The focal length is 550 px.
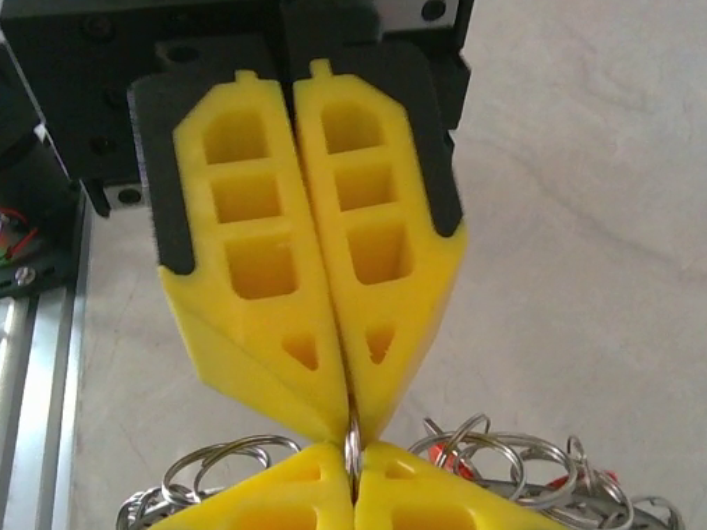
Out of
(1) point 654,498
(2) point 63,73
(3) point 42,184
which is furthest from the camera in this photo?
(3) point 42,184

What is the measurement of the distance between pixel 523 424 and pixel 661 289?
12.8cm

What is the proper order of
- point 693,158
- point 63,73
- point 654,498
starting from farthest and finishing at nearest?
point 693,158 > point 654,498 > point 63,73

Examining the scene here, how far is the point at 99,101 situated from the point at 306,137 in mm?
51

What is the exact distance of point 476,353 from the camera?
1.086ft

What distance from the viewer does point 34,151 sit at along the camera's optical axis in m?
0.424

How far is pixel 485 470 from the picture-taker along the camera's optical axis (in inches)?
11.31

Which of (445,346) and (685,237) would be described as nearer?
(445,346)

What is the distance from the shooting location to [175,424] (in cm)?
33.0

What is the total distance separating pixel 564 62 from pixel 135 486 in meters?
0.488

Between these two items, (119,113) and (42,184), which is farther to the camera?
(42,184)

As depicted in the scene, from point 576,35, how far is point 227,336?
55.6 cm

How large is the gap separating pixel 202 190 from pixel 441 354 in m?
0.266

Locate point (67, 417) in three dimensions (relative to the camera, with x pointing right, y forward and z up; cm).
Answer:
(-18.3, 34.5, -9.8)

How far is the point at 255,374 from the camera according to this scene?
0.085 meters

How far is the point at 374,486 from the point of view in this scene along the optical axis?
7.5 centimetres

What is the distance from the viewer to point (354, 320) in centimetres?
8.7

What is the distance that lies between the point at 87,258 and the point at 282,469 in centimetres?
40.9

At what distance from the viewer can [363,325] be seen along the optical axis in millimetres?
87

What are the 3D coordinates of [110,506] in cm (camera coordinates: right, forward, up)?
(-13.7, 30.3, -13.7)

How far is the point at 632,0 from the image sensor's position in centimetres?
55.6

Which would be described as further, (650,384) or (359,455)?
(650,384)

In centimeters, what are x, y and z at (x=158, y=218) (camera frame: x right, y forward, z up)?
(-3.1, 8.6, 0.7)
